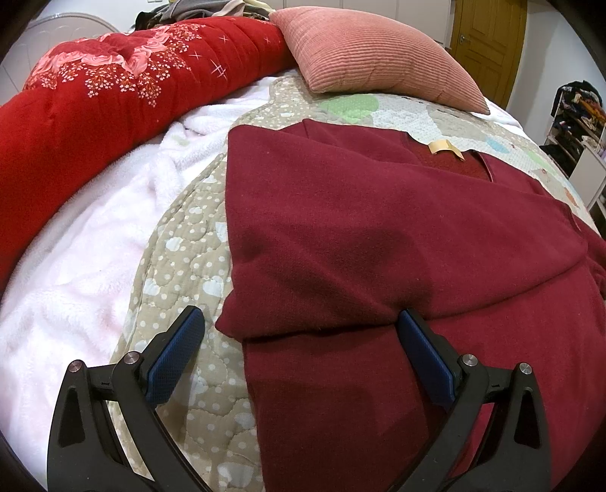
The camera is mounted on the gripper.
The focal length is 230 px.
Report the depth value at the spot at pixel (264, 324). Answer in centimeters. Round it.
The spot at pixel (264, 324) sits about 9 centimeters away.
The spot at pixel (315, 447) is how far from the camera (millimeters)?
Looks like 66 millimeters.
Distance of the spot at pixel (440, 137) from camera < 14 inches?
yes
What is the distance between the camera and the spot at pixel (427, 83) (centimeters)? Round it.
I'd say 29 centimeters.
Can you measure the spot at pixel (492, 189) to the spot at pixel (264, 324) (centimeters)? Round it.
Estimated: 23 centimeters.
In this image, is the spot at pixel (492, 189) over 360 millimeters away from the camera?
no
